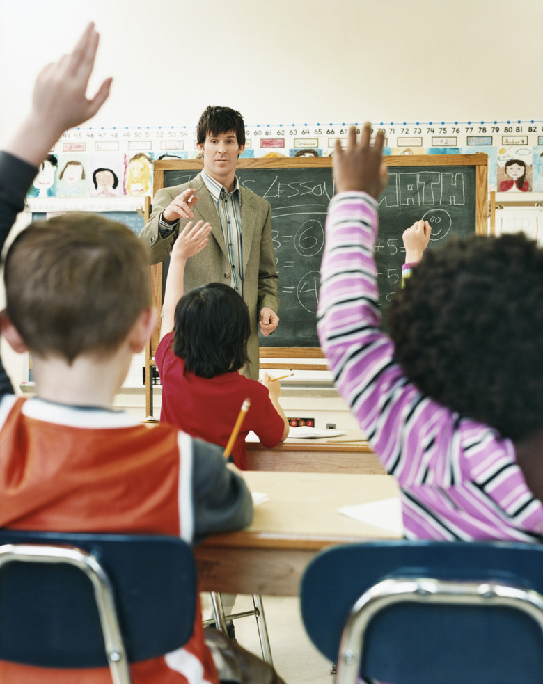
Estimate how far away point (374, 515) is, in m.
0.94
